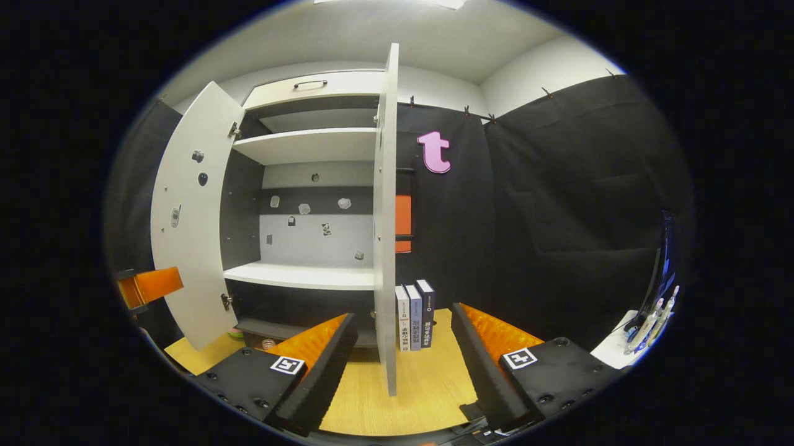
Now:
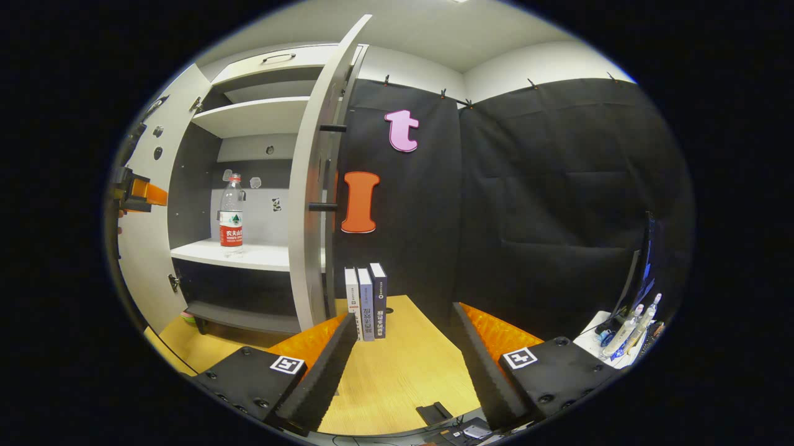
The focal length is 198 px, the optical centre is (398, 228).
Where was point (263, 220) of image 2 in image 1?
[313, 243]
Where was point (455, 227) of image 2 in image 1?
[492, 241]
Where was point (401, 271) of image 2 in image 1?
[445, 286]
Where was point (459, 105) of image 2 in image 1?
[483, 121]
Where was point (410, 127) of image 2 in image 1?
[442, 148]
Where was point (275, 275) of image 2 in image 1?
[326, 294]
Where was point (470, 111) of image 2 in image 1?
[494, 126]
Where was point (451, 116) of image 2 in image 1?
[478, 133]
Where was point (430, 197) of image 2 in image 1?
[467, 215]
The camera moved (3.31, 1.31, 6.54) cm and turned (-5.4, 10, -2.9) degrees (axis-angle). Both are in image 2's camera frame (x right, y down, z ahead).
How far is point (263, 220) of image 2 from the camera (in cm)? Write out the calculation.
Same point in image 1: (313, 243)
Lens distortion: too large to triangulate
Estimated depth ~ 56.2 cm
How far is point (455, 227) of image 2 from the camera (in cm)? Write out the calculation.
Same point in image 1: (492, 241)
Lens distortion: too large to triangulate
Estimated depth ~ 109.6 cm
